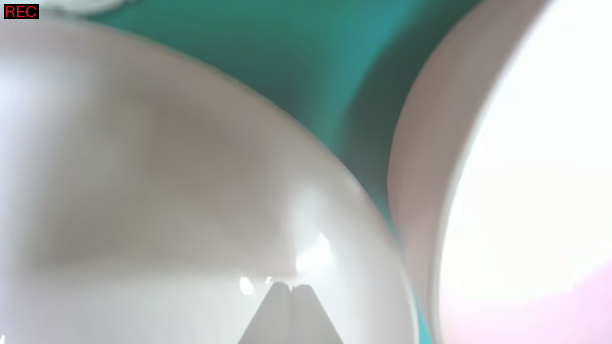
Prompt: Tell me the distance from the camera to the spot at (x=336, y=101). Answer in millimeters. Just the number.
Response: 96

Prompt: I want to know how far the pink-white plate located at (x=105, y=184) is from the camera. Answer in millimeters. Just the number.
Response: 95

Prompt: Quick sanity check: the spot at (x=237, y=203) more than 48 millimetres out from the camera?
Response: Yep.

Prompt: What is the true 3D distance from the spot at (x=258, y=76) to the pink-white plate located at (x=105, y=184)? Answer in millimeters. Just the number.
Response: 51

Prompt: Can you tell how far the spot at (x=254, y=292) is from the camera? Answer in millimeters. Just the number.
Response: 103

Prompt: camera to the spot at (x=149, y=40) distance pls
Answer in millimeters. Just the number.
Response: 84

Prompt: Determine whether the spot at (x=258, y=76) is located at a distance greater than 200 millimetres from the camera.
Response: Nope.

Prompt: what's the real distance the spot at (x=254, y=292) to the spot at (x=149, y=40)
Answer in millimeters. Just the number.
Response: 73

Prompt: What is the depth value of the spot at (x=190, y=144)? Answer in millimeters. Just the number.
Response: 88

